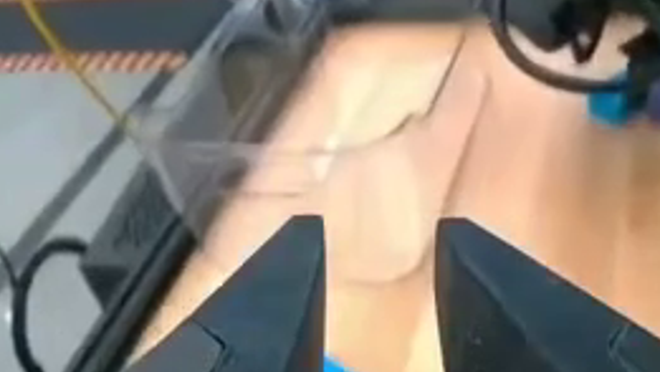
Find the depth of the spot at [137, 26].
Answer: Around 2716 mm.
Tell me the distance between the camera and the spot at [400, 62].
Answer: It's 648 mm away.
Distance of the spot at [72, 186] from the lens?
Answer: Somewhere near 2106 mm.
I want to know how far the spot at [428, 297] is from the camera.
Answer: Roughly 458 mm.
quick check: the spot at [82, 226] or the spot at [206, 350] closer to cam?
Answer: Closer: the spot at [206, 350]
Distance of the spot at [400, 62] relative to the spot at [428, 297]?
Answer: My estimate is 248 mm.
